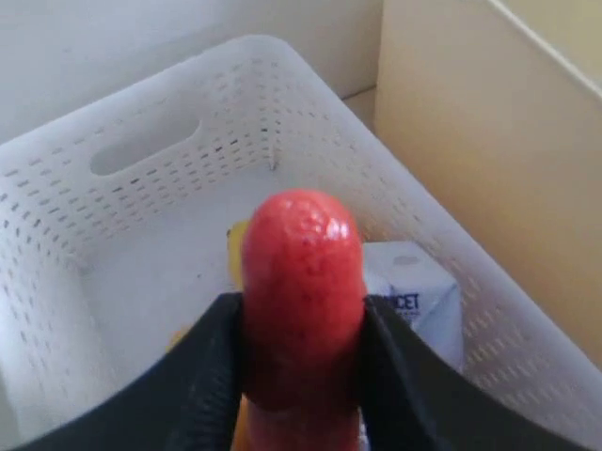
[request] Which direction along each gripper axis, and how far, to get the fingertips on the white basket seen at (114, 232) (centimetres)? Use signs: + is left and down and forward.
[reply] (9.9, 2.8, 12.3)
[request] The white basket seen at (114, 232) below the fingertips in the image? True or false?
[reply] false
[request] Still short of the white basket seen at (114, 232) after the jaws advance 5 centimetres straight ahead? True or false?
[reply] true
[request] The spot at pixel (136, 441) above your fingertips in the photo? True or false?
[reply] false
